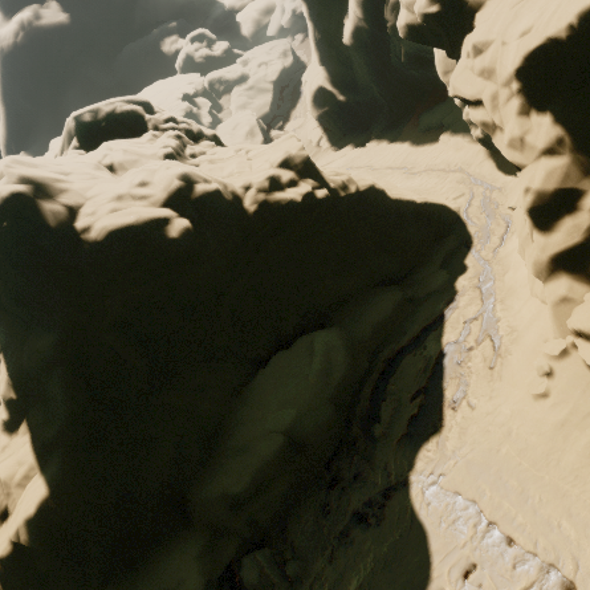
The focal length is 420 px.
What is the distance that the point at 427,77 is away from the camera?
1209 inches

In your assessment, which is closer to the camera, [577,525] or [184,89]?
[577,525]

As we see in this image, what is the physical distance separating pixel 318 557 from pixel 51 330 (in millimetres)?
9109

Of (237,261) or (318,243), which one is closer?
(237,261)

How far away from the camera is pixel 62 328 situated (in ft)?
36.1

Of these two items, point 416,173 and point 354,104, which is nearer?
point 416,173

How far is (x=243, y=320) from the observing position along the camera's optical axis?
16.4 m

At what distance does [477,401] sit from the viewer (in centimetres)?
1140

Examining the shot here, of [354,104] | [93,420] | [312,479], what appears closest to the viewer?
[93,420]

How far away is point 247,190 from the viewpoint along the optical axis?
13970mm

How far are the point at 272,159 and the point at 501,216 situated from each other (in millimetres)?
10314

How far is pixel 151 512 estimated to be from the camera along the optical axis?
38.5 ft

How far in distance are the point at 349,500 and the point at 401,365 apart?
15.4ft

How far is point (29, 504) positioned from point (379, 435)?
30.5 feet

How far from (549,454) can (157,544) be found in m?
11.1

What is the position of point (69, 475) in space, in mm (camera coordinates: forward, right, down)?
(10604, -5765, 4629)

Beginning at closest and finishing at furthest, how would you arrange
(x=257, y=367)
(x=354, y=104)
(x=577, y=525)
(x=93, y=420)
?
1. (x=577, y=525)
2. (x=93, y=420)
3. (x=257, y=367)
4. (x=354, y=104)

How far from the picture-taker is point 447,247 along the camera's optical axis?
1762 centimetres

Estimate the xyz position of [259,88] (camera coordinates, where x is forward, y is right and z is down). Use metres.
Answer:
(55.02, -4.54, -26.01)

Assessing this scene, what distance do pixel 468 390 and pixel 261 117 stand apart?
48414 millimetres

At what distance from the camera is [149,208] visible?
36.2 feet

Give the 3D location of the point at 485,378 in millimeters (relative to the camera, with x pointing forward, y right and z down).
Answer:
(11765, 5329, 2355)

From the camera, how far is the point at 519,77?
10.7 m
